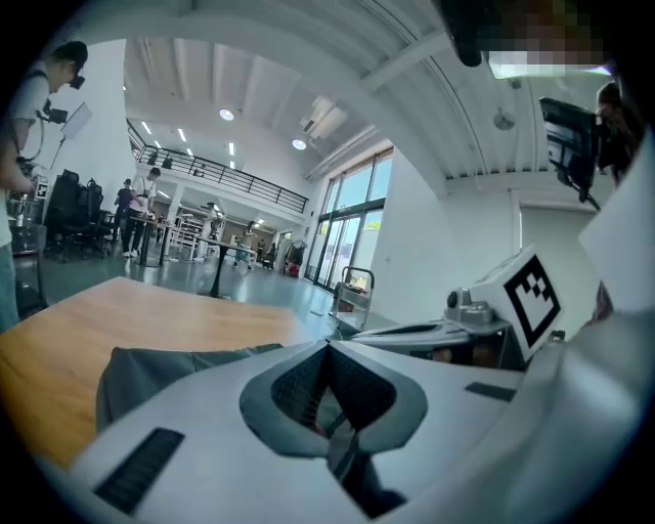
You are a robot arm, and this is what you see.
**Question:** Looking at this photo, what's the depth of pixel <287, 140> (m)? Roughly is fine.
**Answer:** 5.40 m

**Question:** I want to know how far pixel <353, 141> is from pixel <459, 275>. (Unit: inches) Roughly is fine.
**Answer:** 181 in

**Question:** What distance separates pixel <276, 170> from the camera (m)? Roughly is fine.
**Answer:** 5.67 m

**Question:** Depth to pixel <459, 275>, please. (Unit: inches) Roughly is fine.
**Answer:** 71 in

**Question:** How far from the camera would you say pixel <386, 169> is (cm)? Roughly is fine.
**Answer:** 389 cm

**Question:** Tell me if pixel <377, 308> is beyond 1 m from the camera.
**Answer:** Yes

